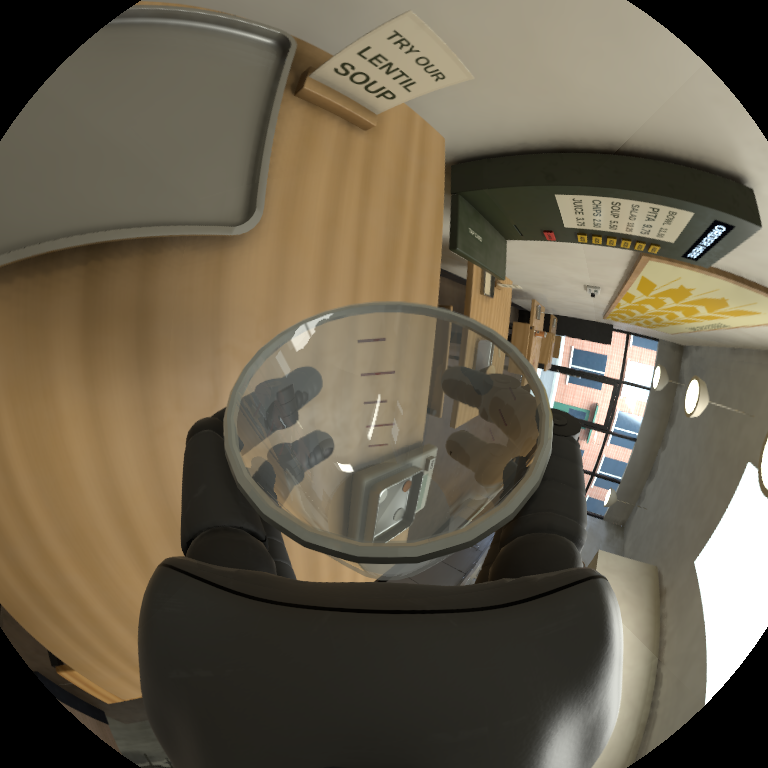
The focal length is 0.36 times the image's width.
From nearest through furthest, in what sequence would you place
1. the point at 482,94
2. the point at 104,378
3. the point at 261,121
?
the point at 104,378 < the point at 261,121 < the point at 482,94

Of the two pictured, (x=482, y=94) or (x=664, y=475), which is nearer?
(x=482, y=94)

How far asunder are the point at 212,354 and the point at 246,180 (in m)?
0.143

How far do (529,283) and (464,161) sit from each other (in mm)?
1792

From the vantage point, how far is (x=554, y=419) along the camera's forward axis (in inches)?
2.90

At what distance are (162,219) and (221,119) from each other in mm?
100

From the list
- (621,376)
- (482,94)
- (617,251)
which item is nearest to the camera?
(482,94)

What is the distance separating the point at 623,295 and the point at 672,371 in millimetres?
4274

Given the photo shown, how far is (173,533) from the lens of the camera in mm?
168

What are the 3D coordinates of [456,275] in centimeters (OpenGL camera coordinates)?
(61.7, 92.3, -215.0)

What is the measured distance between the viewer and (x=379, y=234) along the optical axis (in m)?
0.281

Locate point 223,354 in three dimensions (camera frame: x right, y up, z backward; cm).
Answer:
(-12.6, 2.3, -18.9)

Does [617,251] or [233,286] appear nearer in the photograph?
[233,286]

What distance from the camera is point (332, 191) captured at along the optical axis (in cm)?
22.1

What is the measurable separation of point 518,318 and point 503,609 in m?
5.146

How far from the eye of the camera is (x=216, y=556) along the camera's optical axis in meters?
0.035

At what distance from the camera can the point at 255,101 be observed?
0.126m

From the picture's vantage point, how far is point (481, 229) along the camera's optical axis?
0.631 metres

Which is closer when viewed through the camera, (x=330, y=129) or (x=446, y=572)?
(x=330, y=129)

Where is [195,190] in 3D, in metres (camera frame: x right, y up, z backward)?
(-0.138, 0.141, -0.131)

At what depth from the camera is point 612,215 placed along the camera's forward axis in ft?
1.276

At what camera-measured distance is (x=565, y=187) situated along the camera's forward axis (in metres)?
0.365

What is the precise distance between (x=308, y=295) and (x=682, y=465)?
204.61 inches
